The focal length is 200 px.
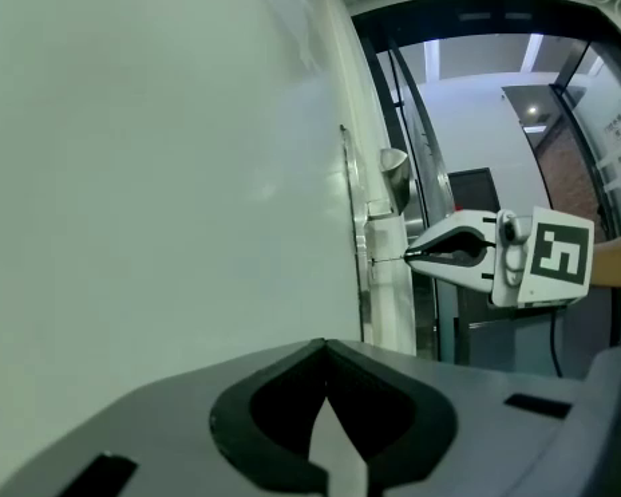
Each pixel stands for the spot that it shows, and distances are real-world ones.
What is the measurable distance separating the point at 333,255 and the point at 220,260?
0.389 ft

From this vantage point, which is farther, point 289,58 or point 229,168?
point 289,58

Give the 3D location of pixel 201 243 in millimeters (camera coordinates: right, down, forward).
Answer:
(-40, -2, 70)

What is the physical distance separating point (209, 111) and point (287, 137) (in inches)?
2.60

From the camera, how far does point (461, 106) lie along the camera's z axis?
8.512 ft

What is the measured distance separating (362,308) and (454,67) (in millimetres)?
5015

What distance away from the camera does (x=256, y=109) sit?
0.100 metres

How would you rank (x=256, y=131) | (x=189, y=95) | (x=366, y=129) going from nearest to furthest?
(x=189, y=95)
(x=256, y=131)
(x=366, y=129)

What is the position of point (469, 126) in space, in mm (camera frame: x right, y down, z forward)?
(2728, -2083, 2543)

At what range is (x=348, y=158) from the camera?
26.0 cm

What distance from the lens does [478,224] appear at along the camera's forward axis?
18.8 cm

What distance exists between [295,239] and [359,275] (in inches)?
5.31

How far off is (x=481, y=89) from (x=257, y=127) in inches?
195.45

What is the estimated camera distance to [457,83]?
2613mm

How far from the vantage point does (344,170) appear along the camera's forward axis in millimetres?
245

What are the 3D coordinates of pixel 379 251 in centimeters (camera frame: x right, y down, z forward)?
(10.7, 0.5, 30.4)

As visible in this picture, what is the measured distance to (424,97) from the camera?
287.2 cm

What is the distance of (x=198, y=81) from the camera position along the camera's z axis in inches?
2.60

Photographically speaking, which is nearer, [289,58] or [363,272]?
[289,58]

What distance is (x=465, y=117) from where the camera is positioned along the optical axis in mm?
2569

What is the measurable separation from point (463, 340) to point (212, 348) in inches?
28.62

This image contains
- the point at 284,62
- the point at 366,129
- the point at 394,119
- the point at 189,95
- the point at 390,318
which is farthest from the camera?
the point at 394,119
